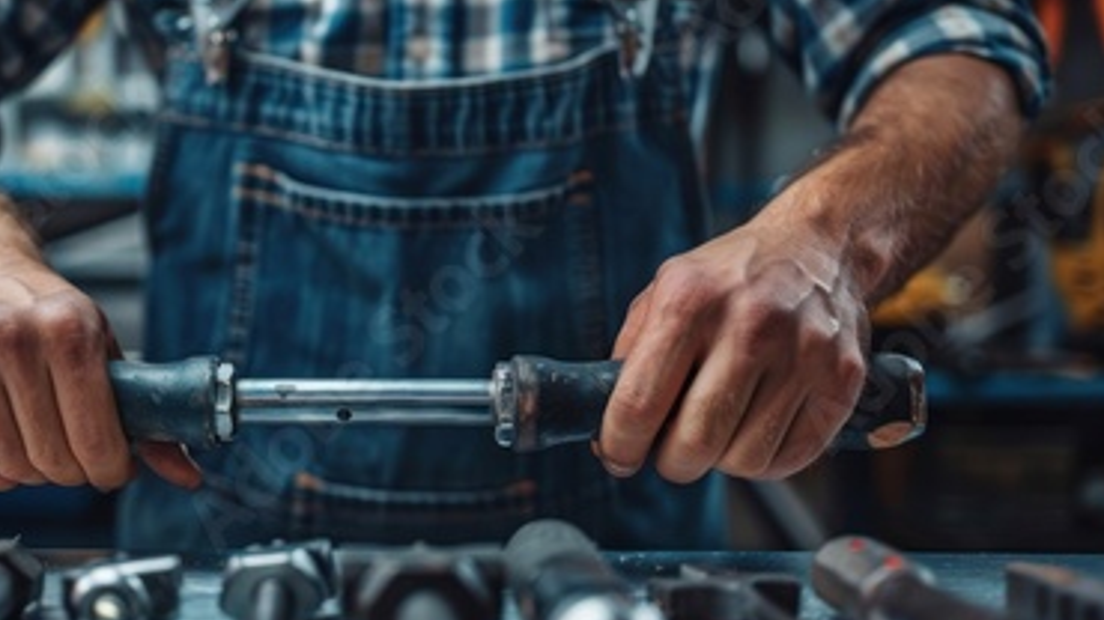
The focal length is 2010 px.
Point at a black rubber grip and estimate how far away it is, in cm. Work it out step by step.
Position in the image: (592, 386)
Opposite edges: (514, 400), (926, 409)
Size in pixels = sqrt((926 - 514)^2 + (409 - 400)^2) = 412 px
Physical size: about 19.0 cm
Distance from the camera = focal length * physical size / size in pixels = 2010 * 19.0 / 412 = 92.7 cm
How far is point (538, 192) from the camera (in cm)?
116.2
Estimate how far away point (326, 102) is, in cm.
116.0
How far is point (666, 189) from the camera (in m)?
1.197
